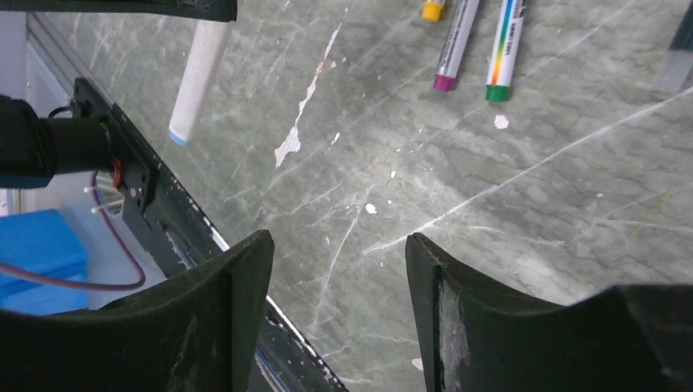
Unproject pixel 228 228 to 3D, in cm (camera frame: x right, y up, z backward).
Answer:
(-11.6, -3.1, -32.9)

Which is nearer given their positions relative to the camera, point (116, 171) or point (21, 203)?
point (116, 171)

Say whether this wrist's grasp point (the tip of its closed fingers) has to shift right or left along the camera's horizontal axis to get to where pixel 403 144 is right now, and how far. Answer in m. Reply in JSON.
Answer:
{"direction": "right", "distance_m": 0.036}

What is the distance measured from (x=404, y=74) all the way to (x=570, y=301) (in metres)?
0.147

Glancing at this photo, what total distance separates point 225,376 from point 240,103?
9.42 inches

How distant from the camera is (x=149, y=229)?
409mm

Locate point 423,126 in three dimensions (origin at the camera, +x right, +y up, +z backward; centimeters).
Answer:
(4.0, 3.8, -20.2)

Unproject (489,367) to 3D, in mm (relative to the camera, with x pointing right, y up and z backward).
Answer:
(23, -29, -59)

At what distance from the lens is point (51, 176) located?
0.361 meters

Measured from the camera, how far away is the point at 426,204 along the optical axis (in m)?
0.209

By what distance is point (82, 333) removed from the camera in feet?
0.147

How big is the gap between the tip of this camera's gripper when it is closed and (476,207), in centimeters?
8.5

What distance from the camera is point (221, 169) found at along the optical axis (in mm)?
319

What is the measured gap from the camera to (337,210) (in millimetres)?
248

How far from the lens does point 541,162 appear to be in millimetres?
170

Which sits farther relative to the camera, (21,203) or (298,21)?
(21,203)

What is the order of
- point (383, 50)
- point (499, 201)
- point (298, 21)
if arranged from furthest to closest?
1. point (298, 21)
2. point (383, 50)
3. point (499, 201)

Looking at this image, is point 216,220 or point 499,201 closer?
point 499,201

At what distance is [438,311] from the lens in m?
0.087

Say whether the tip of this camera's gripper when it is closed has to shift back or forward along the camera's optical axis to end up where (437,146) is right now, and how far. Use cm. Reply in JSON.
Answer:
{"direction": "forward", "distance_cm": 5.0}

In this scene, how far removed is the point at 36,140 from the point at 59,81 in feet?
0.692

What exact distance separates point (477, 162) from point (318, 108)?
11.4 centimetres

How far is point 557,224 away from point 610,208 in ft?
0.074

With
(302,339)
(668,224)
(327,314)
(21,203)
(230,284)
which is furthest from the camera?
(21,203)

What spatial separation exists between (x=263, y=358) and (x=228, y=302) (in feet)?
0.884

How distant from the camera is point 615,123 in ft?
0.496

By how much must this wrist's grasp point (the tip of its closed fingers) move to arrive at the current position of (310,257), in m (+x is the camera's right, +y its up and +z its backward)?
(-0.026, -0.030, -0.123)
